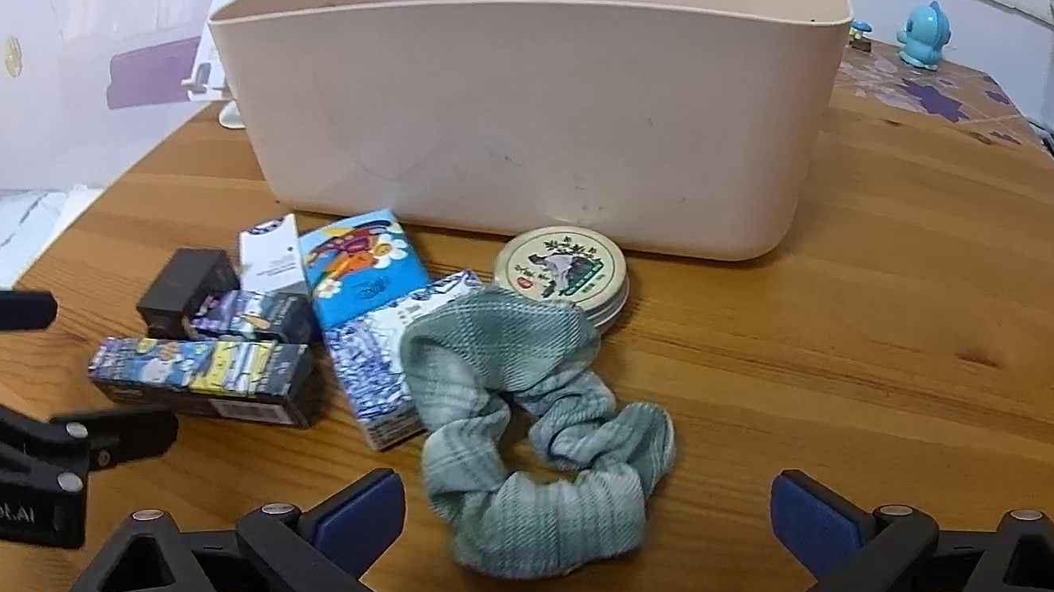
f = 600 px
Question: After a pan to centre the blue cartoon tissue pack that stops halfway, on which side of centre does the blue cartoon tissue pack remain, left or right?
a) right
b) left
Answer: b

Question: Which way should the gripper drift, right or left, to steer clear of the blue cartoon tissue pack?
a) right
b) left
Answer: a

